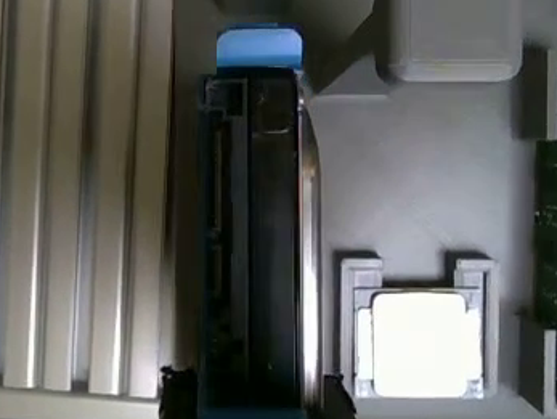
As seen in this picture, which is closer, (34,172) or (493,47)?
(493,47)

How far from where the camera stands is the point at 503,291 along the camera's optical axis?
0.284 m

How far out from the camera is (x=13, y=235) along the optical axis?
0.280 m

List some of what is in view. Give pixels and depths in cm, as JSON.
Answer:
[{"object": "disk", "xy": [256, 215], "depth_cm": 12.1}, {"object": "smooth blue plastic carrier", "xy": [259, 48], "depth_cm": 12.4}, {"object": "grey fixture", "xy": [445, 183], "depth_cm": 27.9}]

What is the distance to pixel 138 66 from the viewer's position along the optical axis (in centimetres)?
27.6

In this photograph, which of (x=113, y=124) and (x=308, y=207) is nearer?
(x=308, y=207)

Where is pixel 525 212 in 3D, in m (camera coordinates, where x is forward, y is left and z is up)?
(0.282, -0.104, -0.001)

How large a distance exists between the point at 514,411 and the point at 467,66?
0.665 ft

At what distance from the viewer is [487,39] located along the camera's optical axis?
0.453 feet

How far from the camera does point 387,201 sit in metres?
0.279

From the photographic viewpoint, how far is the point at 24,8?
0.886 feet

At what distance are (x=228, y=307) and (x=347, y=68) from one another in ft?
0.422

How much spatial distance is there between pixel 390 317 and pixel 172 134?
0.121 m

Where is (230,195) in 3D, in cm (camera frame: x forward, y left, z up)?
(12.1, 0.9, 0.3)

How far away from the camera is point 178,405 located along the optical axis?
12.4 centimetres

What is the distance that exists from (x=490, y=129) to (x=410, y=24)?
15.3 cm

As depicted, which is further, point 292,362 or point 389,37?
point 389,37

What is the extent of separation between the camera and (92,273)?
0.284m
